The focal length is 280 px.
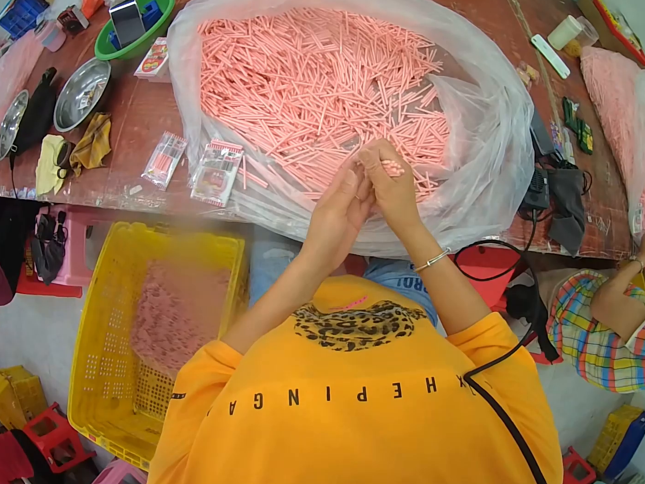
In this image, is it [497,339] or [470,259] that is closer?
[497,339]

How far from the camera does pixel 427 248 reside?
1.149 feet

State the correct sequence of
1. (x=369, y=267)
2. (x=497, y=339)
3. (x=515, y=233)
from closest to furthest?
1. (x=497, y=339)
2. (x=515, y=233)
3. (x=369, y=267)

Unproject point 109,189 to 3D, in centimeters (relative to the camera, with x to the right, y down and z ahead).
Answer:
(-44.0, -10.3, 45.3)

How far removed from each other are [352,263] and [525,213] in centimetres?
53.5

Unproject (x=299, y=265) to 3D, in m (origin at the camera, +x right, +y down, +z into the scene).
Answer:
(-0.027, 0.028, 0.338)

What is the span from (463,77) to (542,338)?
823 mm

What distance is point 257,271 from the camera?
1.889 feet

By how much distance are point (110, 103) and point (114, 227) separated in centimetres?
32.0

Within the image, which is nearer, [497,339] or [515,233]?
[497,339]

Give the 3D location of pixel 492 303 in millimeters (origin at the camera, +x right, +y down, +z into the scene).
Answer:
(485, 180, 688)

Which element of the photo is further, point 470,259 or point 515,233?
point 470,259

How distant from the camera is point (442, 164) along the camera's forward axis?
1.441ft

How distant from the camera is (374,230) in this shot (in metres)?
0.429

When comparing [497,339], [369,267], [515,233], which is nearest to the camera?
[497,339]

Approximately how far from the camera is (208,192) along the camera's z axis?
1.447 feet

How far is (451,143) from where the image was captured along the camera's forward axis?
41.9 cm

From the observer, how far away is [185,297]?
0.753m

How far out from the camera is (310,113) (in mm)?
443

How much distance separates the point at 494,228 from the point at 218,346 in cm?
45.2

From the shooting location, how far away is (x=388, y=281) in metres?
0.580

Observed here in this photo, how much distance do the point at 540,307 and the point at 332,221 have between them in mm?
814

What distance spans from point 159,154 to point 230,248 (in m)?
0.266
